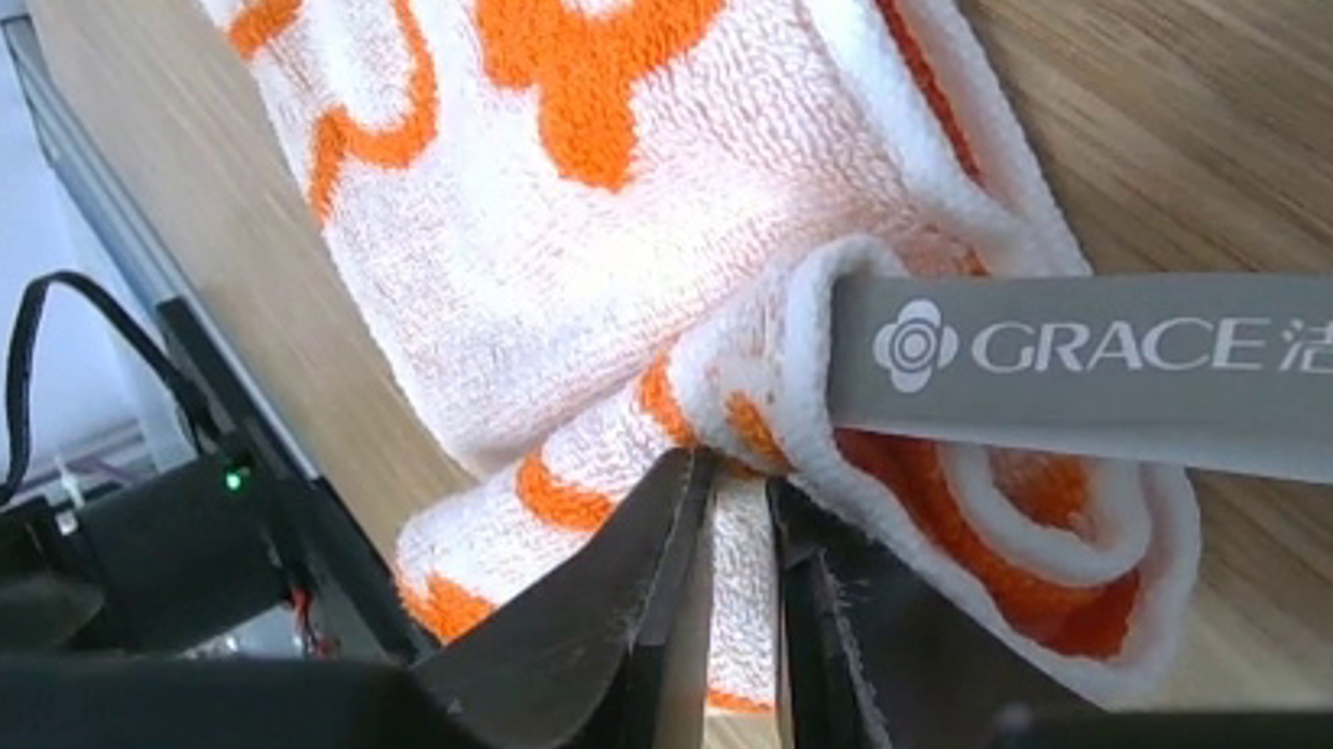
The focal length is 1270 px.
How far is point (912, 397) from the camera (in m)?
0.107
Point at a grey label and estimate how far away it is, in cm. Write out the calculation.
Pixel: (1247, 384)
Opposite edges: (1234, 472), (1253, 275)
Size in the image = sqrt((1253 - 1234)**2 + (472 - 275)**2) = 198 px
Real size ~ 1.4 cm
Depth = focal length * real size / size in the image = 1270 * 1.4 / 198 = 9.0 cm
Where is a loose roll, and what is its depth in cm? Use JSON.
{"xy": [1020, 487], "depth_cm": 12.0}
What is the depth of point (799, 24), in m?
0.118
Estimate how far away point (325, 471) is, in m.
0.410
